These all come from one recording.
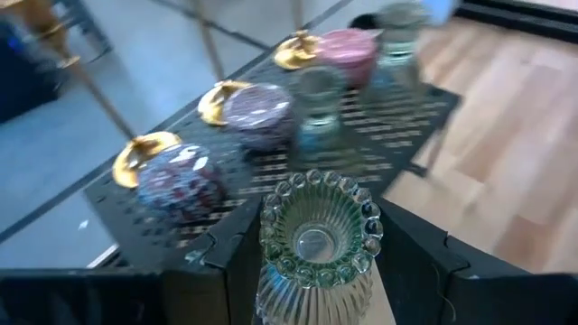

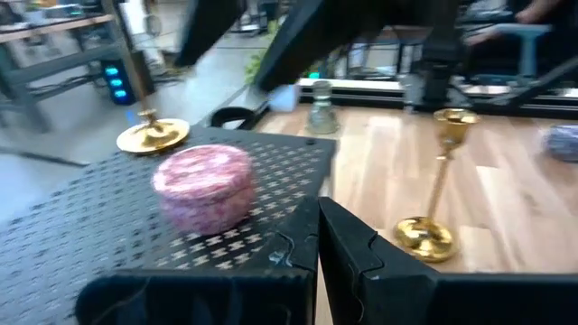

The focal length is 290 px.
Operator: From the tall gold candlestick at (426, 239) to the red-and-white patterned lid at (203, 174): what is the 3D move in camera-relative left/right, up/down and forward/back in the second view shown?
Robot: 21.5 cm to the left / 8.1 cm up / 15.5 cm back
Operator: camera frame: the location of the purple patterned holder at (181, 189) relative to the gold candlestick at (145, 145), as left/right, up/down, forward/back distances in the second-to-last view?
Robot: 6.4 cm to the right / 4.3 cm down / 6.5 cm back
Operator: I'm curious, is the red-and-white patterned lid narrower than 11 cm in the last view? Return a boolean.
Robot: True
